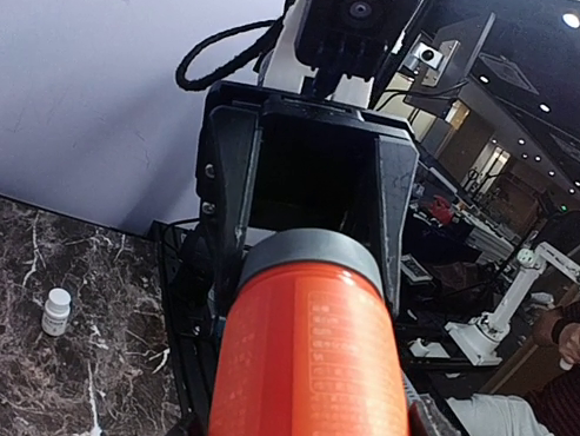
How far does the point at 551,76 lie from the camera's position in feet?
13.09

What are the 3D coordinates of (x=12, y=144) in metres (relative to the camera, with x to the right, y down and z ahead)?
(-0.517, -0.135, 0.620)

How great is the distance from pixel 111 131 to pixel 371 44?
65.8cm

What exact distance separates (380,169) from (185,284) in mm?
526

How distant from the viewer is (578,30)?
301.0 centimetres

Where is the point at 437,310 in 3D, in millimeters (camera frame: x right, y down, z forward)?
(1294, 817, 3341)

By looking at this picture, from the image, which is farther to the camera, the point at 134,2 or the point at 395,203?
the point at 134,2

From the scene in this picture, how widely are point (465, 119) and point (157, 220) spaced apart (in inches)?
202.71

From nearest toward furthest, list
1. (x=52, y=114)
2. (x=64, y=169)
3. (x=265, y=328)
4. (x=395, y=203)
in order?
(x=265, y=328)
(x=395, y=203)
(x=52, y=114)
(x=64, y=169)

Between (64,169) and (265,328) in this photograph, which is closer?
(265,328)

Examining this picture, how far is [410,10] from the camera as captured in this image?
0.12 m

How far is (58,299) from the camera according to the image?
16.90 inches

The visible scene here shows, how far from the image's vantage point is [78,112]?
641 millimetres

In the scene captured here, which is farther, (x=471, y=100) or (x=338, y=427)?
(x=471, y=100)

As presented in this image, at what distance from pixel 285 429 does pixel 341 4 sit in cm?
12.8

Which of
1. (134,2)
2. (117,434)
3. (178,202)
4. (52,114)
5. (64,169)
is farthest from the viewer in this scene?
(178,202)

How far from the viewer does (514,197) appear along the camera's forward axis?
4.84 metres

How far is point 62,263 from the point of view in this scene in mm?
563

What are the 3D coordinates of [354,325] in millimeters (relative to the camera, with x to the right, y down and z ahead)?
(16, 26, 94)

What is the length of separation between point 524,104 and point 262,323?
6062 millimetres

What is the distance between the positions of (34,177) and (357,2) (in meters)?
0.75

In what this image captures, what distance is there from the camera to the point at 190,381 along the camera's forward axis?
50.9 cm

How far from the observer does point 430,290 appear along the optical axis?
324.2 centimetres
